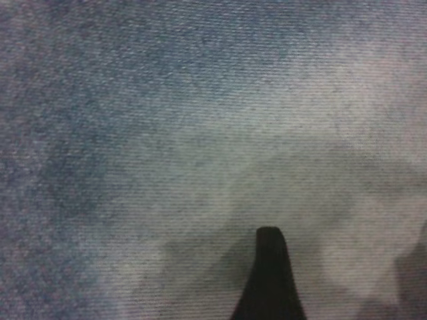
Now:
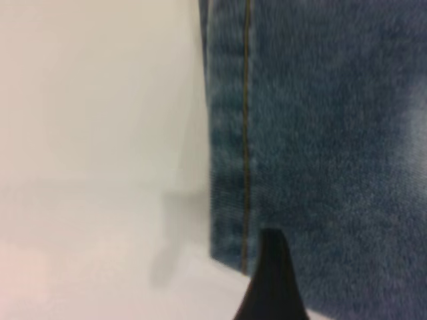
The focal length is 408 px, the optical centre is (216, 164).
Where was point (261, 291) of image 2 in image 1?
on the gripper
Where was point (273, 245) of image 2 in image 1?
on the gripper
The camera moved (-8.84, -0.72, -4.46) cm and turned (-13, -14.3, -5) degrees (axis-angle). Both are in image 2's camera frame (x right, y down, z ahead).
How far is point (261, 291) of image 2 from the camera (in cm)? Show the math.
Match in image 1: it moves with the camera, so can't triangulate
Estimated depth ≈ 9.0 cm
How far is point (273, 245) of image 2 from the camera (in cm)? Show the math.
Match in image 1: it moves with the camera, so can't triangulate
Estimated depth ≈ 11.3 cm
